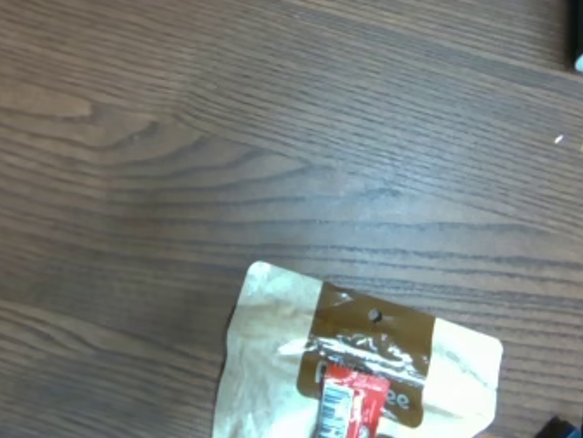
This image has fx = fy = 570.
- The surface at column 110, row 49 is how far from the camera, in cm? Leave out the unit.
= 32.4
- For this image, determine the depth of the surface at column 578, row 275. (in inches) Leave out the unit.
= 13.4
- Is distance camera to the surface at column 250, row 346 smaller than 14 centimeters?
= No
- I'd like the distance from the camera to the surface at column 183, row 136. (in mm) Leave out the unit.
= 326
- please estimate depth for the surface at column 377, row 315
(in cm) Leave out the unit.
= 32.7
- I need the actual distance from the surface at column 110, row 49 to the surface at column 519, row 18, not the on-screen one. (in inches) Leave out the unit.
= 9.7
